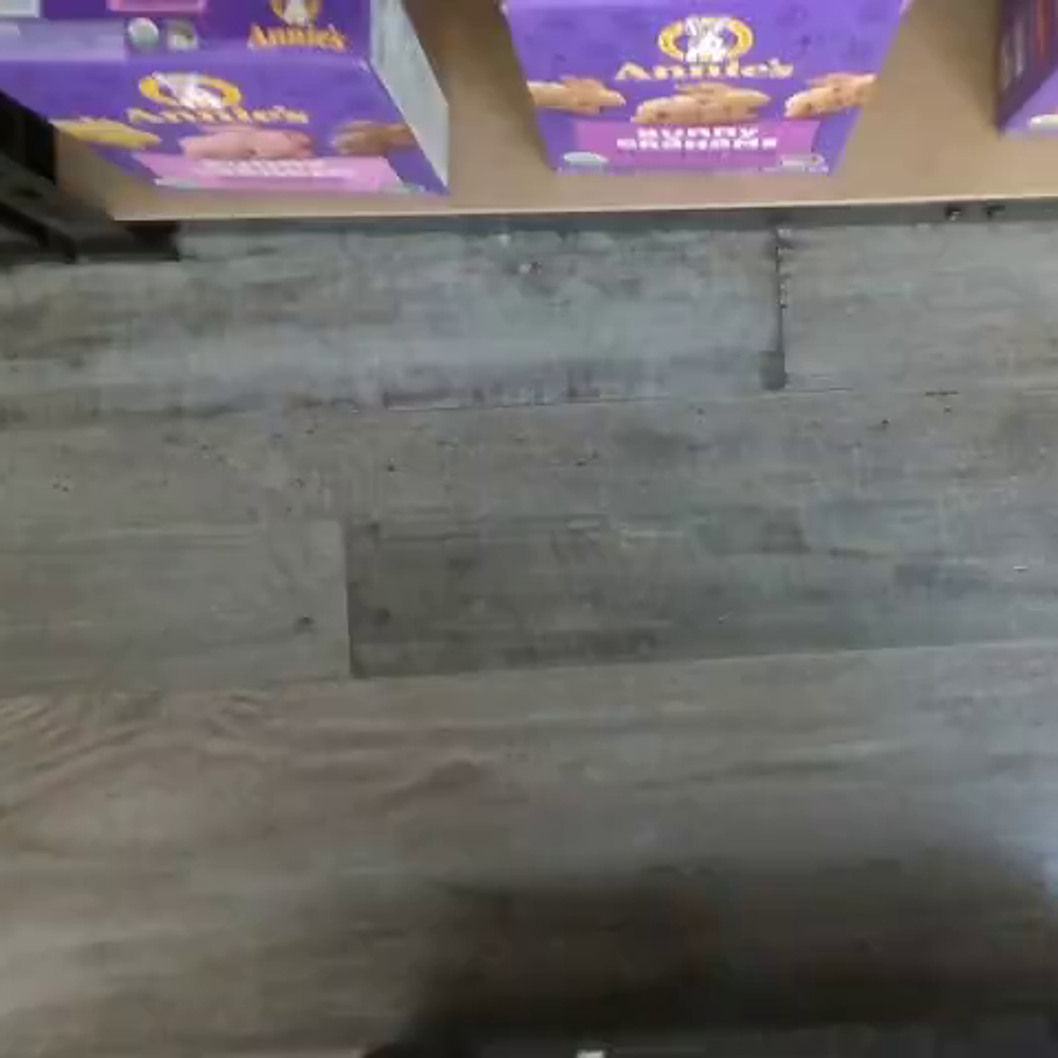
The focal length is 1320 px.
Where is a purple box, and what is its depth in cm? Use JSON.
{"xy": [197, 93], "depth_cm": 47.6}
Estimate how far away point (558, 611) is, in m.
0.715
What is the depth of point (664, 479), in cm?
71.7
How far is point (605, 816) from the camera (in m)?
0.714
